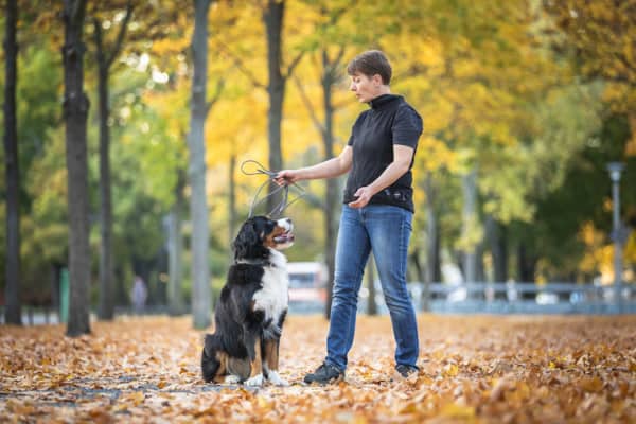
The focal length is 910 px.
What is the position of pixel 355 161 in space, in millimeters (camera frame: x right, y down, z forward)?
(314, -420, 7582)

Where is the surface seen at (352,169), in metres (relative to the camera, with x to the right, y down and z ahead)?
(0.29, -0.36, 7.66)

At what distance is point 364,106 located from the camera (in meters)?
23.2

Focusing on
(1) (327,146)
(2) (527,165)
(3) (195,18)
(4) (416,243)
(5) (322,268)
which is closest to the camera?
(3) (195,18)

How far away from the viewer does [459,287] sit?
39.6 metres

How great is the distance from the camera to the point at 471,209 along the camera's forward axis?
3681cm

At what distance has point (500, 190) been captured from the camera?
3406cm

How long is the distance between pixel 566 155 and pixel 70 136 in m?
21.5

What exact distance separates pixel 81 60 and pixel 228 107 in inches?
407

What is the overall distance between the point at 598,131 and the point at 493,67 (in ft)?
48.2

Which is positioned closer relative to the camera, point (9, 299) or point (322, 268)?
point (9, 299)

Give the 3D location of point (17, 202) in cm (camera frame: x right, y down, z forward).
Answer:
(-627, -19, 1897)

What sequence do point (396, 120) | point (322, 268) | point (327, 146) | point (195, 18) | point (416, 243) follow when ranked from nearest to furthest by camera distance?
point (396, 120) → point (195, 18) → point (327, 146) → point (416, 243) → point (322, 268)

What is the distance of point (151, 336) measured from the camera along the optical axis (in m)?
15.3

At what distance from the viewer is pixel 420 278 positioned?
2068 inches

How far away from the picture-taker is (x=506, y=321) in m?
25.2

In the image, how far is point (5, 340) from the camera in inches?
508

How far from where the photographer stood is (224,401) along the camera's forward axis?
6391 millimetres

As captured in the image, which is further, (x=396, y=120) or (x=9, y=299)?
(x=9, y=299)

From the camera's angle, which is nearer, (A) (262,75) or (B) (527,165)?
(A) (262,75)

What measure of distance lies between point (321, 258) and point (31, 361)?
176ft

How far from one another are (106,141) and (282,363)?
12757 millimetres

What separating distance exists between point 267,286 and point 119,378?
2205 millimetres
